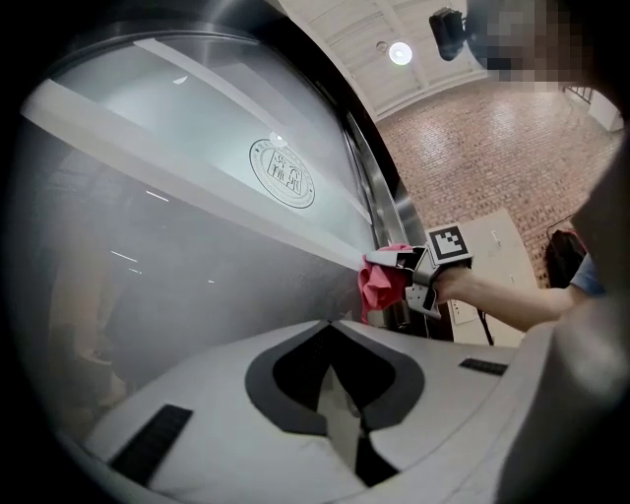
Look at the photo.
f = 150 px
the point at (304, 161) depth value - 0.265 m
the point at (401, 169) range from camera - 2.087 m
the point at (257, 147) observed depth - 0.173 m
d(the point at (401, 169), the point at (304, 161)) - 2.551 m
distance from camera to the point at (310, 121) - 0.383 m
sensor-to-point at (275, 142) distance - 0.209 m
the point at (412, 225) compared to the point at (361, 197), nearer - the point at (361, 197)
